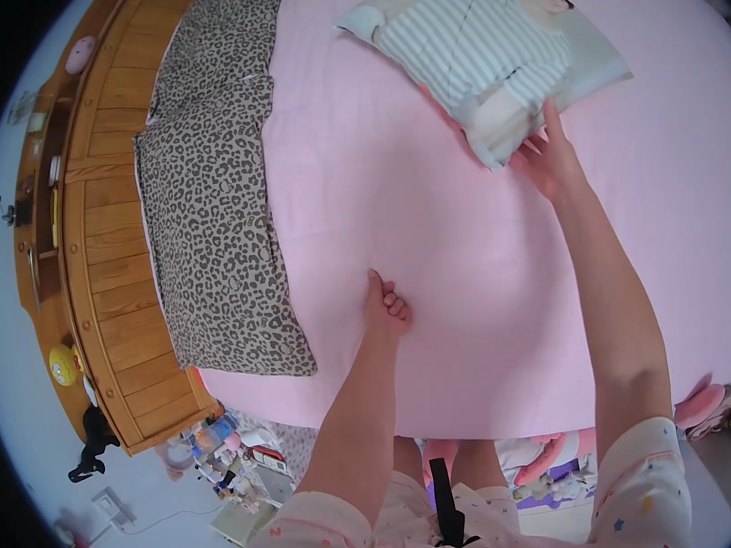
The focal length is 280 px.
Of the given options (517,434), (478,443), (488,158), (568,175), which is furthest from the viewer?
(478,443)

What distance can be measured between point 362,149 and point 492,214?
264mm

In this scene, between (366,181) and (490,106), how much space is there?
263 mm

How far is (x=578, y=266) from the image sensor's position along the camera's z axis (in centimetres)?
23.7

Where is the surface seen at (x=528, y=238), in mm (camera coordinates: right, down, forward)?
(271, -61, 410)

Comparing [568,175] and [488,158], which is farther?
[488,158]

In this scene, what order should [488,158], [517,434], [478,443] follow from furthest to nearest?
1. [478,443]
2. [517,434]
3. [488,158]

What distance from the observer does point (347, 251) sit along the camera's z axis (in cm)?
53.6

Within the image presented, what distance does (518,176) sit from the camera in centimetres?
39.6

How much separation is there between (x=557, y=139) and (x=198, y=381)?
3.351ft

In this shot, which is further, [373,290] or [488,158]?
[373,290]

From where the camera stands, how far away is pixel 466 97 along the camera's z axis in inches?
12.38

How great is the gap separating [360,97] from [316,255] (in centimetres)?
32.4

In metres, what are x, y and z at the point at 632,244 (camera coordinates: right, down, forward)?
(0.467, -0.056, 0.326)

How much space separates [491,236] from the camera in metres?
0.439

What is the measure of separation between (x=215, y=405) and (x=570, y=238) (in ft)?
3.354

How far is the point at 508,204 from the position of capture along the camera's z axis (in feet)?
1.365

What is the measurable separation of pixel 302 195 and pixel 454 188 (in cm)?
29.1

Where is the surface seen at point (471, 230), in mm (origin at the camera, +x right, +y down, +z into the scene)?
(179, -75, 451)

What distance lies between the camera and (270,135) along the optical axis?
534mm

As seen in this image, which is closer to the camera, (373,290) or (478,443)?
(373,290)

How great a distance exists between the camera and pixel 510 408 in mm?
472

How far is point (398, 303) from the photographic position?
50.1 cm
